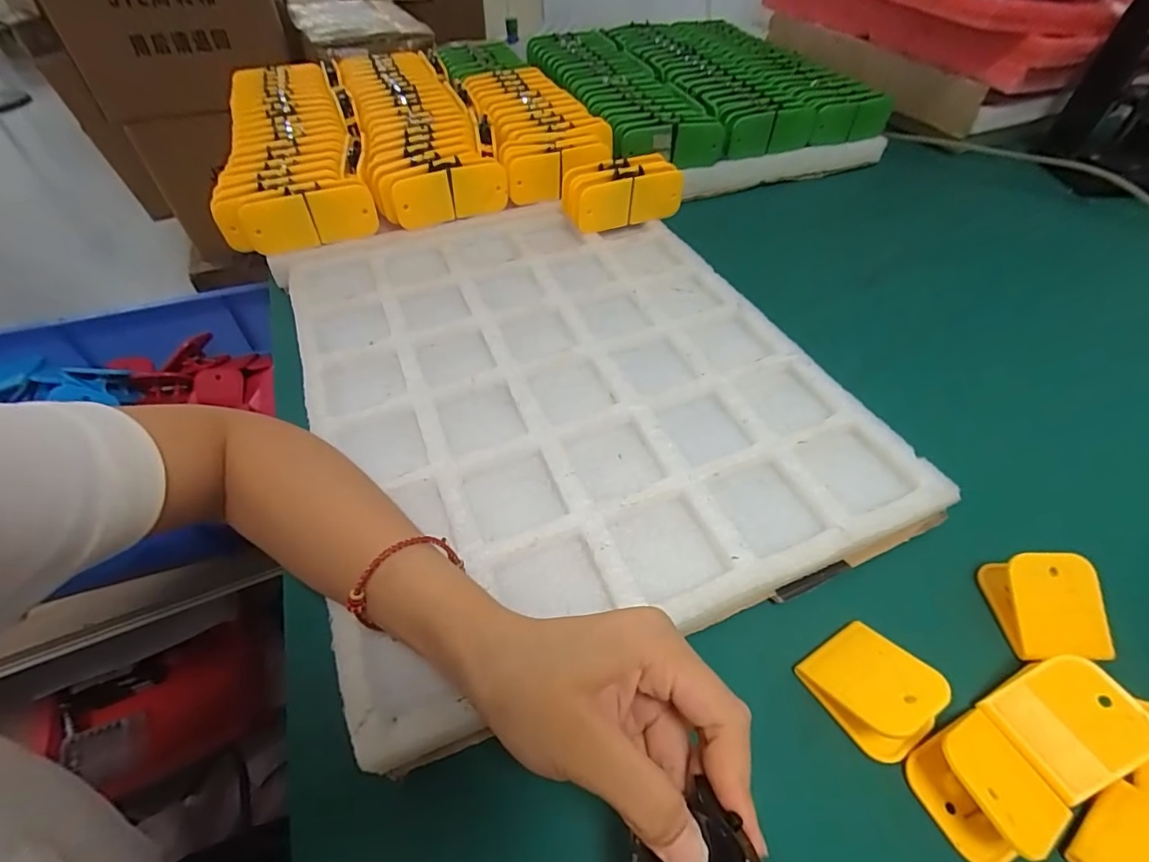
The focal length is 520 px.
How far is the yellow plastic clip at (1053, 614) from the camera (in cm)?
29.0
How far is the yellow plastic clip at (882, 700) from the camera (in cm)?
25.8
